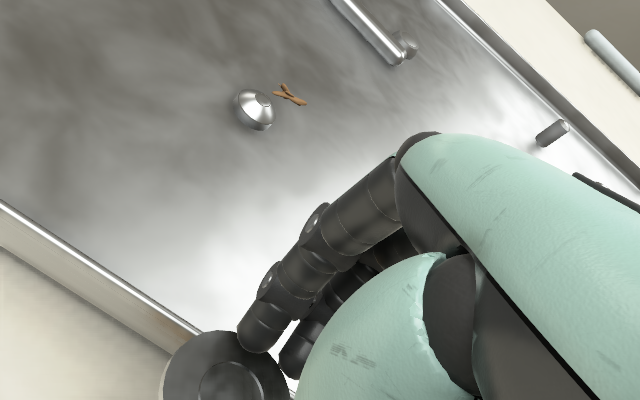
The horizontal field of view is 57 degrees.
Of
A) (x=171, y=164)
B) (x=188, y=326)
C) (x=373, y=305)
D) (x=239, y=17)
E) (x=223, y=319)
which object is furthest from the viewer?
(x=239, y=17)

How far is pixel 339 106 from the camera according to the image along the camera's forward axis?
46.6 centimetres

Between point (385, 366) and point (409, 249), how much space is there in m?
0.082

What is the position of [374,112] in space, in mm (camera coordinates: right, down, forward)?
(46, -74, 494)

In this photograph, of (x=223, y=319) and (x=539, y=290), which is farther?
(x=223, y=319)

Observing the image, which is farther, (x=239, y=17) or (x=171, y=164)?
(x=239, y=17)

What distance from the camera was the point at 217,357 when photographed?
0.185 m

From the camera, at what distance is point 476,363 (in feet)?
0.262

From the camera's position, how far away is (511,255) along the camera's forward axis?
0.264 feet

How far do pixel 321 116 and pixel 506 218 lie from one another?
0.363 meters

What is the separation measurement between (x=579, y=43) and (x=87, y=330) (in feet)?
3.579

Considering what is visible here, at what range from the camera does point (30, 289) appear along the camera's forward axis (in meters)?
0.251

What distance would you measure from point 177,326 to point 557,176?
0.195 metres

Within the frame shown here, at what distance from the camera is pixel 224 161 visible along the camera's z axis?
0.355 m

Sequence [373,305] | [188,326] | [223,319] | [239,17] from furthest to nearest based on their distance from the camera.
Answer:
[239,17]
[223,319]
[188,326]
[373,305]

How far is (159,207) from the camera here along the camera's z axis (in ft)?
1.009

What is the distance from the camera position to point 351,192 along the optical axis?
15.9 centimetres

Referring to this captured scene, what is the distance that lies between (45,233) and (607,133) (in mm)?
871

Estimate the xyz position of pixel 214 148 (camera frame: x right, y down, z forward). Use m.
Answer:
(-0.064, -0.031, 0.356)

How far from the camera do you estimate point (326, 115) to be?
44.8 centimetres

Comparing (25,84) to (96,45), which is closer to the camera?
(25,84)

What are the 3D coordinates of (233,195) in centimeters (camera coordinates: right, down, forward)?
(-5.1, -0.3, 34.4)
